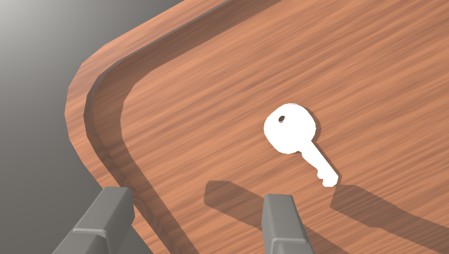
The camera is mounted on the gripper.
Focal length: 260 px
Left or right of the claw is the key? Format: JSON
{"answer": "right"}
What left-right shift would put the TCP in line with the tray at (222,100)? (Unit: mm) Format: JSON Positive means right.
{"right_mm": 8}
How far do the fingertips need to slide left or right to match up with the point at (23,144)? (Unit: mm) Format: JSON Count right as positive.
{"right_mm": -86}
gripper to the point at (397,120) move?? left right up down fwd back
(Unit: mm) Format: JSON Use signs: + is right and down and forward.
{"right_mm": 97, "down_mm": -16, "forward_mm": 48}
How far forward is the key, measured from the fingertips along where the gripper points? (Unit: mm) Format: JSON
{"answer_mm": 38}
What's the distance to the tray from the camera position? (Unit: mm) Format: JSON
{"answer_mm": 123}
